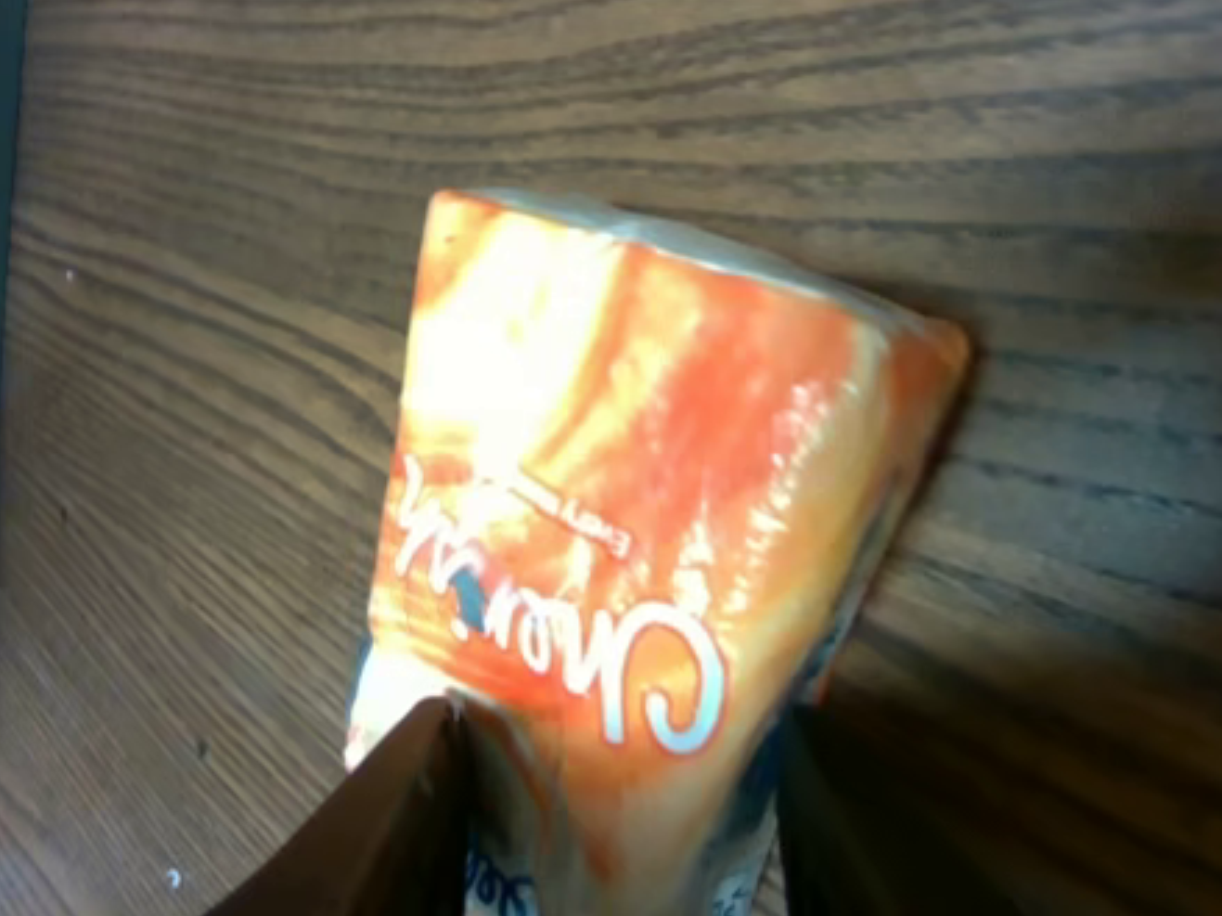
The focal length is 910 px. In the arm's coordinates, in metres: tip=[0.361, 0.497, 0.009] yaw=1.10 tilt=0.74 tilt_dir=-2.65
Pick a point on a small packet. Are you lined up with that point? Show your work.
Small packet: at (677, 402)
Spot straight below the gripper: (647, 748)
Error right in the picture: about 0.011 m
Error up in the picture: about 0.037 m
Picture right, in the arm's axes = (cos(yaw), sin(yaw)) = (cos(1.10), sin(1.10)) = (0.454, 0.891)
Picture up, in the arm's axes = (-sin(yaw), cos(yaw)) = (-0.891, 0.454)
Move = error right * picture right + error up * picture up = 0.011 * (0.454, 0.891) + 0.037 * (-0.891, 0.454) = (-0.028, 0.027) m
Target = tip + move = (0.361, 0.497) + (-0.028, 0.027) = (0.333, 0.524) m
Distance to move = sqrt((-0.028)^2 + 0.027^2) = 0.039 m
Lined up (within 0.02 m)? 0.039 >= 0.02, so no
